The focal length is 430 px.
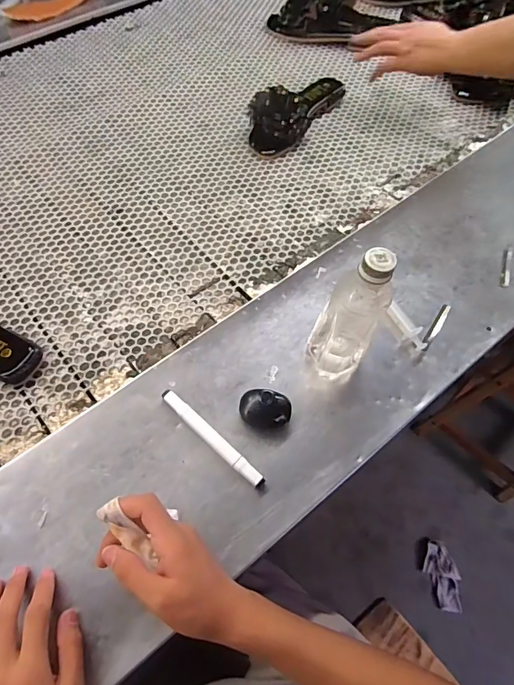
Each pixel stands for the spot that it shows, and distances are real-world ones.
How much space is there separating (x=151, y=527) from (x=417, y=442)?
1099 mm

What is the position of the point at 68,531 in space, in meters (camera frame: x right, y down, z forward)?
(-0.198, 0.198, 0.416)

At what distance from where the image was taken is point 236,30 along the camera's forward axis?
3.388 feet

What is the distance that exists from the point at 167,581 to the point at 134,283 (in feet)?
1.389

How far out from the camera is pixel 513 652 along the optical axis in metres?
1.044

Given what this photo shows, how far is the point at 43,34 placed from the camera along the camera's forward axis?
0.942m

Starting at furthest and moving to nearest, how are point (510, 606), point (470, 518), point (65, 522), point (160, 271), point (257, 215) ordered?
point (470, 518) > point (510, 606) > point (257, 215) > point (160, 271) > point (65, 522)

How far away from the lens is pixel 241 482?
0.458 m

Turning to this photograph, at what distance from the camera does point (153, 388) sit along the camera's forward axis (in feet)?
1.633

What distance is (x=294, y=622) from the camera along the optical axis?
369 mm

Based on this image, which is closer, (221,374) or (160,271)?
(221,374)

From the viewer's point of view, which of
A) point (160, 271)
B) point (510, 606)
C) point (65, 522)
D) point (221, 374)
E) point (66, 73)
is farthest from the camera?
point (510, 606)

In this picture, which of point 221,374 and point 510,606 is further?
point 510,606

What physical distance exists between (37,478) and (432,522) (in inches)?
41.63

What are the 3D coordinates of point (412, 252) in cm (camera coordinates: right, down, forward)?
(21.9, -12.8, 65.2)

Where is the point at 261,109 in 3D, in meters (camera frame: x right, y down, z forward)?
(0.001, -0.401, 0.764)

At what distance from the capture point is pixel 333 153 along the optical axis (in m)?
0.811

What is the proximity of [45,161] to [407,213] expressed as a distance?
0.629 metres

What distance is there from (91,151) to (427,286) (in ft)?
2.049

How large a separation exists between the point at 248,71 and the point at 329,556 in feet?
3.810

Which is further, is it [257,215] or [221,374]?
[257,215]

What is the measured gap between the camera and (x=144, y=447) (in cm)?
46.6

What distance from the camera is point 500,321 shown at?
600 millimetres
